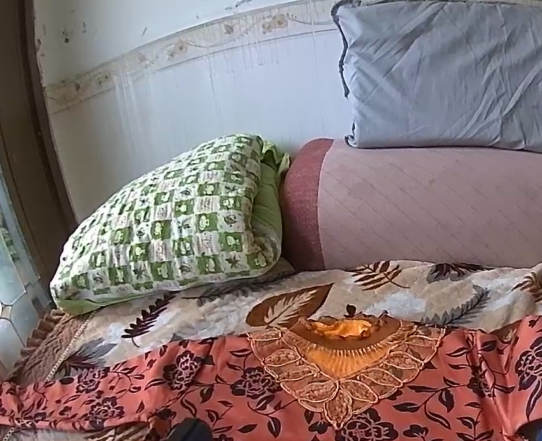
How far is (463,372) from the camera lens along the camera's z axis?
425 millimetres

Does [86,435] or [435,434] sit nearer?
[435,434]

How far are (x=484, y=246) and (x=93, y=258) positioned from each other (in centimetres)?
78.0

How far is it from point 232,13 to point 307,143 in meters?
0.437

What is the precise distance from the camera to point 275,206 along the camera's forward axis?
2.739 feet

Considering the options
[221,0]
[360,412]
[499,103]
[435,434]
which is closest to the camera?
[435,434]

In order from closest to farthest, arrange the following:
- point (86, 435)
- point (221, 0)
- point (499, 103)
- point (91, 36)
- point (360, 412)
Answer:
point (360, 412), point (86, 435), point (499, 103), point (221, 0), point (91, 36)

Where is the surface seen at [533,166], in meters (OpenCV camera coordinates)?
(0.531, -0.140, 0.680)

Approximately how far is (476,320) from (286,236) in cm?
43.2

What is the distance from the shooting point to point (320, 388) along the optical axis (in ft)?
1.500

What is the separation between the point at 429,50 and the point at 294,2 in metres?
0.379

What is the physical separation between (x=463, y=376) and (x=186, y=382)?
1.251ft

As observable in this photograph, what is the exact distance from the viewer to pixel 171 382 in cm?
52.0

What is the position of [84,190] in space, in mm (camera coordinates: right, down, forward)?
(-684, -136, 1309)

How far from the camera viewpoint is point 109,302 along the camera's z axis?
29.72 inches

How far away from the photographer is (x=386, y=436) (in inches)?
14.41

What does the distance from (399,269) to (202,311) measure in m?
0.379

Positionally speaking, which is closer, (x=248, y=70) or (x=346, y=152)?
(x=346, y=152)

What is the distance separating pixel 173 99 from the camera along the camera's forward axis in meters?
1.110

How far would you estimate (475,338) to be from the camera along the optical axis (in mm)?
476

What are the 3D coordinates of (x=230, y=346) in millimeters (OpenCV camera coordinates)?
(-65, 186, 569)

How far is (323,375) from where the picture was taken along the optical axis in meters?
0.479

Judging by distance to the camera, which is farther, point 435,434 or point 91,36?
point 91,36
